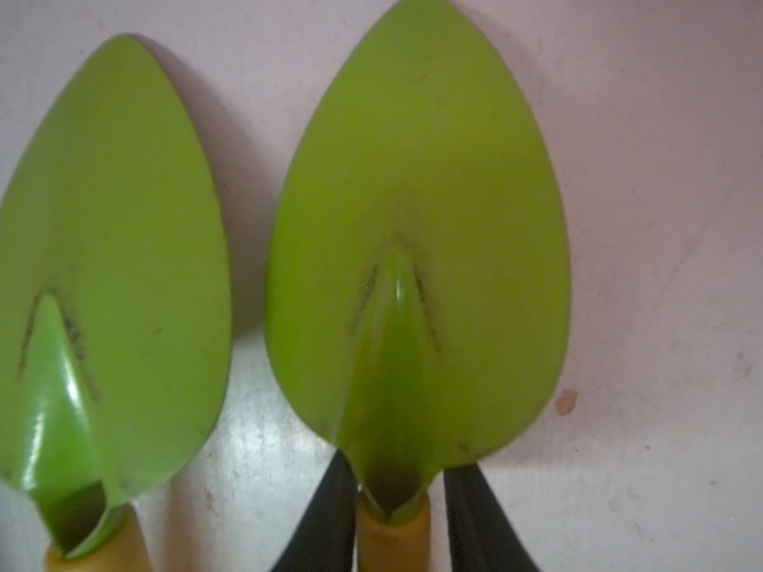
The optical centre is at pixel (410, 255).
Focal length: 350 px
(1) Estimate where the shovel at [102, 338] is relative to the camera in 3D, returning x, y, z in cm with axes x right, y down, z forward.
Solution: (-6.3, 1.6, 7.5)
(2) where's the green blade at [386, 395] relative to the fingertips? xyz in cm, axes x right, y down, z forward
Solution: (-0.3, -2.4, -2.3)
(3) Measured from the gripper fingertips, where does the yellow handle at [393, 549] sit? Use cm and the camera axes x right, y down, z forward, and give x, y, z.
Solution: (-0.2, 0.6, -2.1)
